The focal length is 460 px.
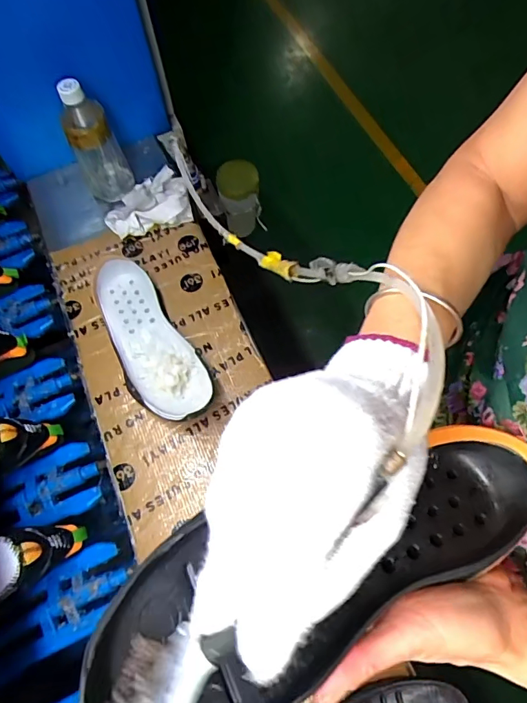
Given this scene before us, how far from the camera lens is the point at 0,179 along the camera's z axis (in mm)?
833

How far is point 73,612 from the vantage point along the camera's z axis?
552 mm

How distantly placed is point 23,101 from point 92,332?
522 millimetres

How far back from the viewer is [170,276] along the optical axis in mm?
701

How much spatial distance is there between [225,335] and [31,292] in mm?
340

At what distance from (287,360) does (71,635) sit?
958 mm

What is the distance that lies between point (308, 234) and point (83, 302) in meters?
1.411

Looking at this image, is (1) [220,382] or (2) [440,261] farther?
(1) [220,382]

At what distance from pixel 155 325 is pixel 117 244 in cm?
17.4

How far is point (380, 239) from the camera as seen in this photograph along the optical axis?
2053 mm

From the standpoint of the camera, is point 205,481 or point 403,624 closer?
point 403,624

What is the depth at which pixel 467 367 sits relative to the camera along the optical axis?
13.84 inches

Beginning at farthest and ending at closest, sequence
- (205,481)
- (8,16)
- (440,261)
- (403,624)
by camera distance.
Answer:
(8,16)
(205,481)
(440,261)
(403,624)

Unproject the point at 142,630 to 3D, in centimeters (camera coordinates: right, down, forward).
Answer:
(-5.6, 12.9, 21.4)

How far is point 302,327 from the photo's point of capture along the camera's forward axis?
54.12 inches

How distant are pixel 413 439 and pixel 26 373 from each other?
2.150ft

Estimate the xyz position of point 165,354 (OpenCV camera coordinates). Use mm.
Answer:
(-131, 4, 616)

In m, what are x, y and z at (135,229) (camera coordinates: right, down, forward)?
(-0.198, -0.188, 0.710)

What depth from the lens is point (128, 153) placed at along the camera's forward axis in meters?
0.801

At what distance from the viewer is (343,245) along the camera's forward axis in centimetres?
208.1

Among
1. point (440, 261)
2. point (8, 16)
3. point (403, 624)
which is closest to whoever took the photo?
point (403, 624)

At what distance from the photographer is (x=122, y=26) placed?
72.3cm

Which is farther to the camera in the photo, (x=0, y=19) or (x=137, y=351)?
(x=0, y=19)
